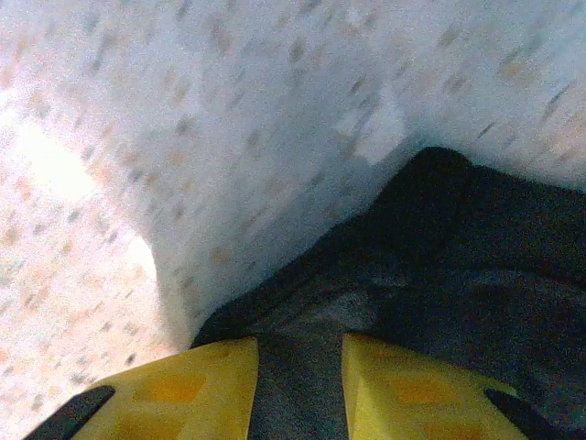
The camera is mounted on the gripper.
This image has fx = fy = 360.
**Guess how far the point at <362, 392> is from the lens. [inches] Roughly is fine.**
3

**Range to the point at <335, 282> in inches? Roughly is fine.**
3

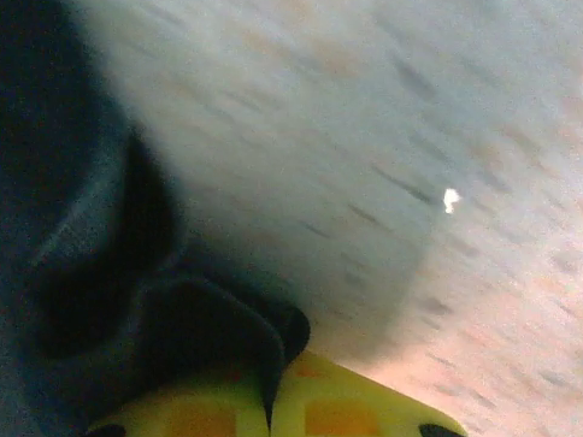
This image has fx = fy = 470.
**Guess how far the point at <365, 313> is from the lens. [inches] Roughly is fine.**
3

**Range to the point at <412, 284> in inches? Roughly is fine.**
3

